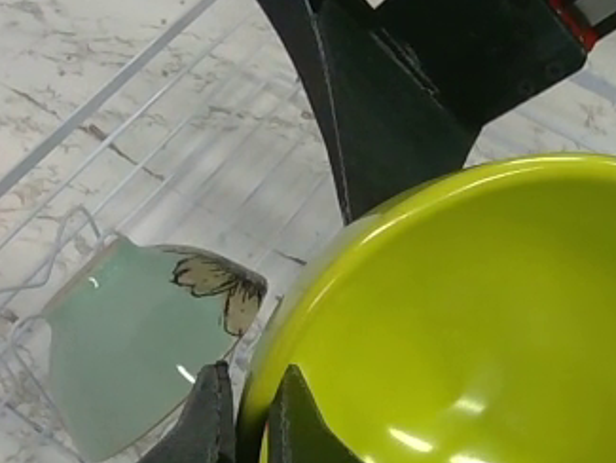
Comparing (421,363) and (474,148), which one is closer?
(421,363)

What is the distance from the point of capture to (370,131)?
0.207 meters

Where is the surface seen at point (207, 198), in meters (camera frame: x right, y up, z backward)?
(-0.068, 0.022, -0.498)

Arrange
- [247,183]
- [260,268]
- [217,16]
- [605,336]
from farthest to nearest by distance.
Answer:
1. [217,16]
2. [247,183]
3. [260,268]
4. [605,336]

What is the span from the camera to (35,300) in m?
0.439

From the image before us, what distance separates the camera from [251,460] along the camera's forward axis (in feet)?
0.307

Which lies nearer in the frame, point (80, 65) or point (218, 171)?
point (218, 171)

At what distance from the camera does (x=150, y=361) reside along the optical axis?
30.2cm

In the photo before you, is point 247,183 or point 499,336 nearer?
point 499,336

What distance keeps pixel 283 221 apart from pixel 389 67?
0.278m

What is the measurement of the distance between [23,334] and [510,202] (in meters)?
0.355

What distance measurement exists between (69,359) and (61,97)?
27.2 centimetres

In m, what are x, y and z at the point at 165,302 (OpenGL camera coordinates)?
(-0.060, -0.030, -0.311)

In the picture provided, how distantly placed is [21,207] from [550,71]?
0.363 meters

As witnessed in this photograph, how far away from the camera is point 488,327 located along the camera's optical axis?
0.551ft

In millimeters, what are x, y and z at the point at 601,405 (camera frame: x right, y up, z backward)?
(66, -39, -168)

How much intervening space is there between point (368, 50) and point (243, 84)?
1.149 feet

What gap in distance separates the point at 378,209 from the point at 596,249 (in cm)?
5.4

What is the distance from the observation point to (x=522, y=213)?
148 millimetres

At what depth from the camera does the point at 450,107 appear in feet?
0.766

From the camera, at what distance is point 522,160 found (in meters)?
0.125

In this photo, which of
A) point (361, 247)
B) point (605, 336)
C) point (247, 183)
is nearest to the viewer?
point (361, 247)

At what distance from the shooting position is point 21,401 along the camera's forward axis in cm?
40.3
